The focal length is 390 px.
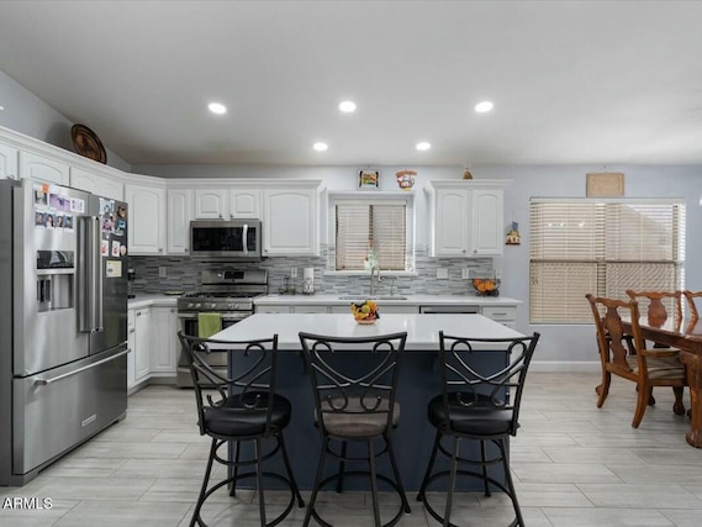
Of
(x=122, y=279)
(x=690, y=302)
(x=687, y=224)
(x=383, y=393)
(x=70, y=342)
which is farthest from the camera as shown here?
(x=687, y=224)

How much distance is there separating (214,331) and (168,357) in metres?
0.62

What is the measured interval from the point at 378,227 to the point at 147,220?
104 inches

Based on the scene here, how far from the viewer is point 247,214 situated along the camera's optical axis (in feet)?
14.7

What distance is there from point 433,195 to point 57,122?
12.8 feet

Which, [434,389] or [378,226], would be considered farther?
[378,226]

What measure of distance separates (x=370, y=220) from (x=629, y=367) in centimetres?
300

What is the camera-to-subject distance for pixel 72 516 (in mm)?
2044

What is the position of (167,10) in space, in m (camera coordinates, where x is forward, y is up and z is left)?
(2.64, 1.68, 1.22)

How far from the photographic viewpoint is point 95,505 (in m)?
2.13

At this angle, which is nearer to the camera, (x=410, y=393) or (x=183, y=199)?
(x=410, y=393)

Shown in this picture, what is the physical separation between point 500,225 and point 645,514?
298 centimetres

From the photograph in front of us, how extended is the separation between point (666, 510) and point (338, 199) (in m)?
3.97

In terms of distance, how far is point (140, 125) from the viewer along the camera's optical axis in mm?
4016

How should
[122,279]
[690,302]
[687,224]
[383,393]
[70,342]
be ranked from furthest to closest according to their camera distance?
[687,224]
[690,302]
[122,279]
[70,342]
[383,393]

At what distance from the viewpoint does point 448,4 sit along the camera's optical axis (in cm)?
255

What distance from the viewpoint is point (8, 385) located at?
229 centimetres

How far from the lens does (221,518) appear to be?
2014 millimetres

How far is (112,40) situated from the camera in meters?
2.92

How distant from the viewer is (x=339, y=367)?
7.28ft

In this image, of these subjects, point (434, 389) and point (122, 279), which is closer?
point (434, 389)

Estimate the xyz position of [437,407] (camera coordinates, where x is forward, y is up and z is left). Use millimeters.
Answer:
(1904, -701, -421)

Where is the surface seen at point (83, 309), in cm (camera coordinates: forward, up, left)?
(267, -31, 179)
